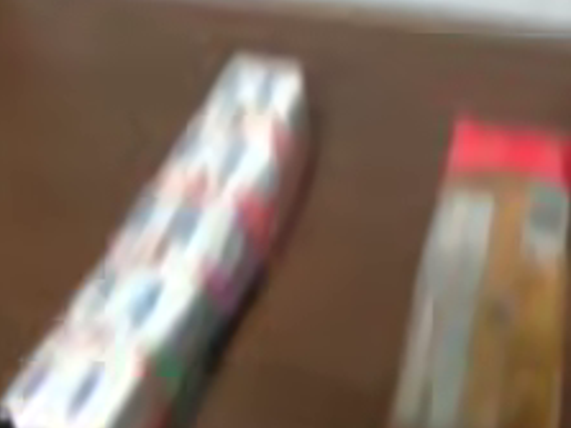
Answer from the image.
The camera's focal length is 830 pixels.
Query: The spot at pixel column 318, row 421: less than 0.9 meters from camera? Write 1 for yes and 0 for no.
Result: 1
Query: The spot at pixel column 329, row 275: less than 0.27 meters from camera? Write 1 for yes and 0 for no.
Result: 0
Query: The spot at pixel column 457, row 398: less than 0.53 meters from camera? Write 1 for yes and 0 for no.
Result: 1
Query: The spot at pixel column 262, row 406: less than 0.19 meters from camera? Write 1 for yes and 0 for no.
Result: 0
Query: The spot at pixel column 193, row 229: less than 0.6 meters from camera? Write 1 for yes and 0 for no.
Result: 1
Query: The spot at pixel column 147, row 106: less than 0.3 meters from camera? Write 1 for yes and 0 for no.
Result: 0
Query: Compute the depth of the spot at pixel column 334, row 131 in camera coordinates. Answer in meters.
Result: 0.601 meters.
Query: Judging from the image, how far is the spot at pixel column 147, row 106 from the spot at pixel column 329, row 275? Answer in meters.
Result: 0.219 meters.
